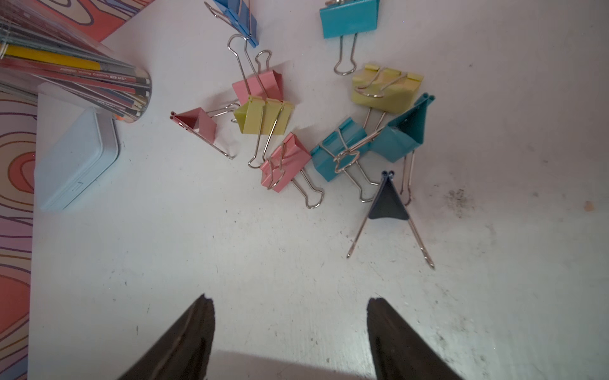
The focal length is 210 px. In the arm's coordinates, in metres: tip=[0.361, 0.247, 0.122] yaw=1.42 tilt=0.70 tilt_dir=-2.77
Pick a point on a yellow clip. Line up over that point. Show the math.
Yellow clip: pixel (385, 89)
Where the gripper would land: (342, 265)
Offset right in the picture: about 0.043 m
Offset up in the picture: about 0.138 m
Picture right, in the arm's axes = (cos(yaw), sin(yaw)) = (cos(1.42), sin(1.42)) = (0.150, 0.989)
Picture up, in the arm's axes = (-sin(yaw), cos(yaw)) = (-0.989, 0.150)
Move = offset right * picture right + offset up * picture up = 0.043 * (0.150, 0.989) + 0.138 * (-0.989, 0.150) = (-0.130, 0.063) m
Target = tip + move = (0.361, 0.247) + (-0.130, 0.063) = (0.231, 0.310) m
Distance to move = sqrt((-0.130)^2 + 0.063^2) = 0.144 m
Lined up already (within 0.02 m)? 0.144 >= 0.02, so no
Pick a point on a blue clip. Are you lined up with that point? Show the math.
Blue clip: pixel (398, 140)
Where the gripper would land: (342, 265)
Offset right in the picture: about 0.049 m
Offset up in the picture: about 0.089 m
Picture right, in the arm's axes = (cos(yaw), sin(yaw)) = (cos(1.42), sin(1.42)) = (0.150, 0.989)
Picture up, in the arm's axes = (-sin(yaw), cos(yaw)) = (-0.989, 0.150)
Move = offset right * picture right + offset up * picture up = 0.049 * (0.150, 0.989) + 0.089 * (-0.989, 0.150) = (-0.081, 0.062) m
Target = tip + move = (0.361, 0.247) + (-0.081, 0.062) = (0.280, 0.309) m
Distance to move = sqrt((-0.081)^2 + 0.062^2) = 0.102 m
Lined up (within 0.02 m)? 0.102 >= 0.02, so no
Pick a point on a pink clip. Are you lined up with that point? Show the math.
Pink clip: pixel (297, 157)
Where the gripper would land: (342, 265)
Offset right in the picture: about -0.035 m
Offset up in the picture: about 0.092 m
Picture right, in the arm's axes = (cos(yaw), sin(yaw)) = (cos(1.42), sin(1.42)) = (0.150, 0.989)
Picture up, in the arm's axes = (-sin(yaw), cos(yaw)) = (-0.989, 0.150)
Move = offset right * picture right + offset up * picture up = -0.035 * (0.150, 0.989) + 0.092 * (-0.989, 0.150) = (-0.096, -0.021) m
Target = tip + move = (0.361, 0.247) + (-0.096, -0.021) = (0.265, 0.226) m
Distance to move = sqrt((-0.096)^2 + (-0.021)^2) = 0.098 m
Lined up (within 0.02 m)? 0.098 >= 0.02, so no
